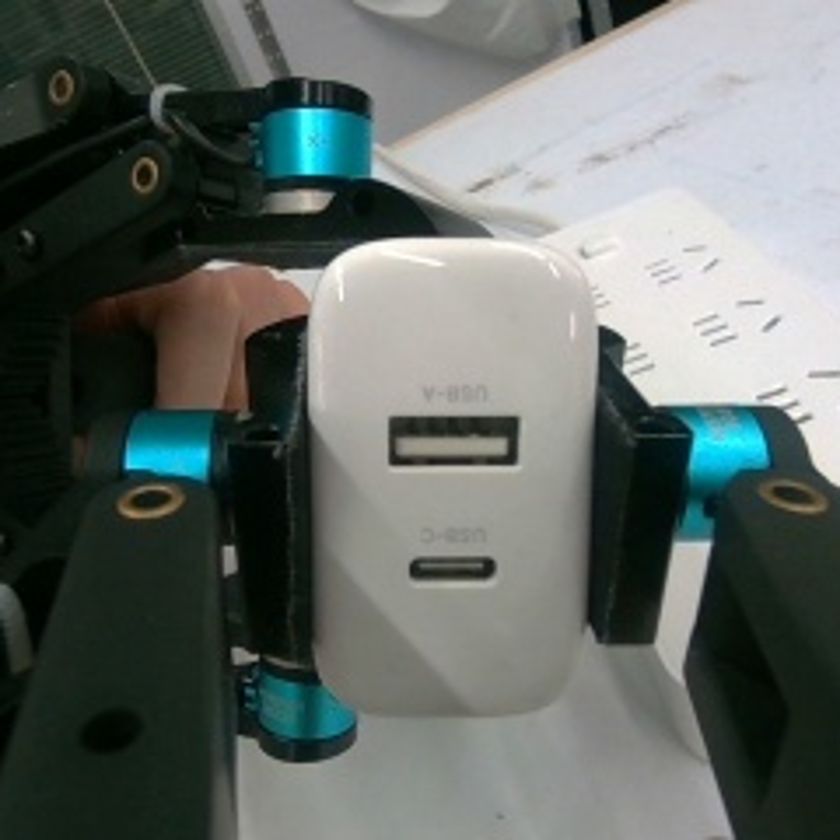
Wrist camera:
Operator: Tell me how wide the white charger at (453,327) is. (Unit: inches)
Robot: I'd estimate 1.3 inches.
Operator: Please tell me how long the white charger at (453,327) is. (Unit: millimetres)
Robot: 56 millimetres or so.
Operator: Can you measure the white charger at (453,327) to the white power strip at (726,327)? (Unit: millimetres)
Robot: 178 millimetres or so.
